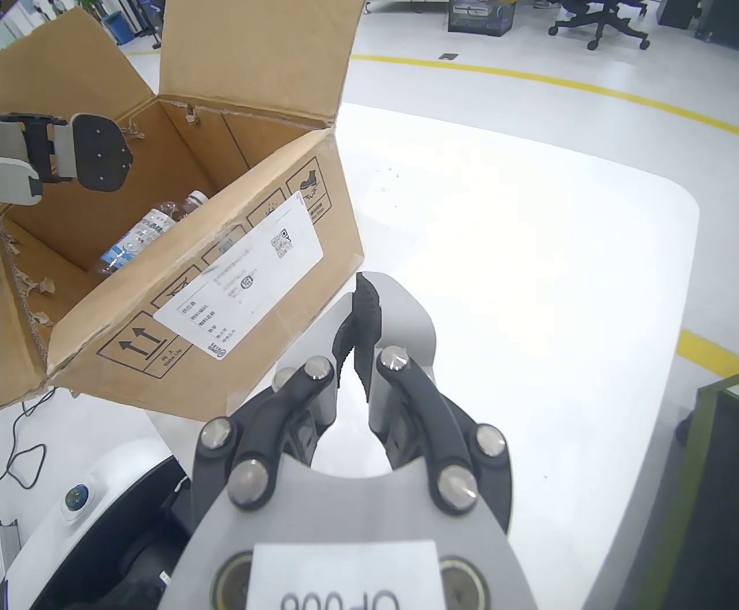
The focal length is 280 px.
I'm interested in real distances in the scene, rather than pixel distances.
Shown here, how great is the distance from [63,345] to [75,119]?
0.176m

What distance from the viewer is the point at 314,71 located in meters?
0.202

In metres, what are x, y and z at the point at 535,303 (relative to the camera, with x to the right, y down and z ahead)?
(0.182, 0.007, 0.271)

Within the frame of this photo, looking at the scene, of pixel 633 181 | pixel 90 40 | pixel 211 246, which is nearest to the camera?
pixel 211 246

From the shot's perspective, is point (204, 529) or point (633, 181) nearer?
point (204, 529)

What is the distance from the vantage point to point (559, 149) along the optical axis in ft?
1.215

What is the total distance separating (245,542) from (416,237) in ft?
1.093

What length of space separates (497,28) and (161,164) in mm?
2829

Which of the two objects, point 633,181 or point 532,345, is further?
point 633,181

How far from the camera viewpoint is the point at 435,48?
2003 millimetres

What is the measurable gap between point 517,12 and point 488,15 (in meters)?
0.567

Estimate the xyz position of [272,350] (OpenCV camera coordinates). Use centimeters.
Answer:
(-8.4, 5.5, 28.1)

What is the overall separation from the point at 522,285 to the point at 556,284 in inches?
1.36

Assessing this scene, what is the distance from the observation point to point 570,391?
0.738 ft

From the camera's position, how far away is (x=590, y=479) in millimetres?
192

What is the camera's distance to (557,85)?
1.501m

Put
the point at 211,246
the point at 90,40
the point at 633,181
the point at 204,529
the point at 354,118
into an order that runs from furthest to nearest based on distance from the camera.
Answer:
the point at 354,118, the point at 633,181, the point at 90,40, the point at 211,246, the point at 204,529

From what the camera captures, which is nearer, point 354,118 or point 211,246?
point 211,246

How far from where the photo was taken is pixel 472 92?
5.253ft

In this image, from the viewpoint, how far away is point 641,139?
117.5 cm

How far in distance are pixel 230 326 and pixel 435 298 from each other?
202 millimetres

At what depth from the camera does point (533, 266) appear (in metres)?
0.292

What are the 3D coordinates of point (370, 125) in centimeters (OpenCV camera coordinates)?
(2.8, -31.1, 49.4)
